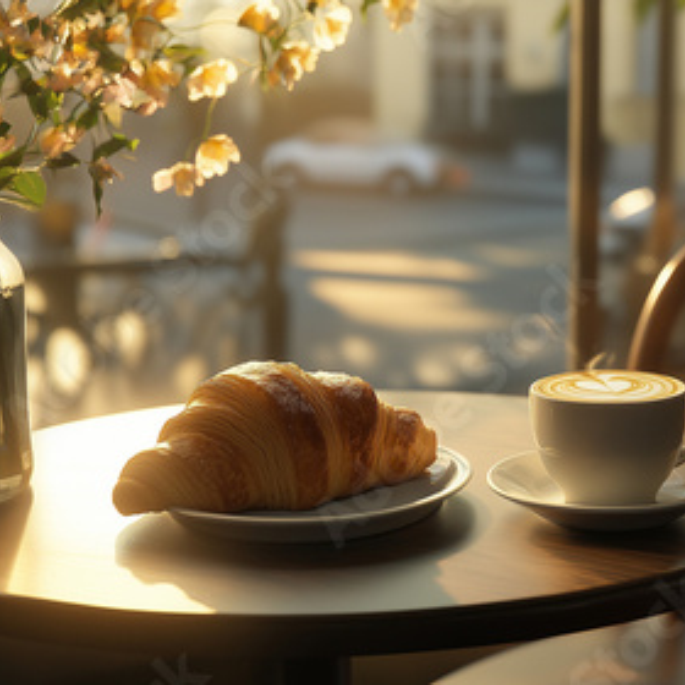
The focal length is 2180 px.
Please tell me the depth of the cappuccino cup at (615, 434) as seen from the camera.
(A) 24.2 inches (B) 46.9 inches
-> B
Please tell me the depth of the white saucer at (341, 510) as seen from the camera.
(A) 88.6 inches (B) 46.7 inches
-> B
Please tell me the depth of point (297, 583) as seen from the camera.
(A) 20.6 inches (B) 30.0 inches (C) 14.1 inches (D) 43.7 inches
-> D
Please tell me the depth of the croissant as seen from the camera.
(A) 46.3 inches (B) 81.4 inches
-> A
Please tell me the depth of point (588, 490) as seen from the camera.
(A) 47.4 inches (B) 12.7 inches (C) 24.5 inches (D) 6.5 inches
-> A
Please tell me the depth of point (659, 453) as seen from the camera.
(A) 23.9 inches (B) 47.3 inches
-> B
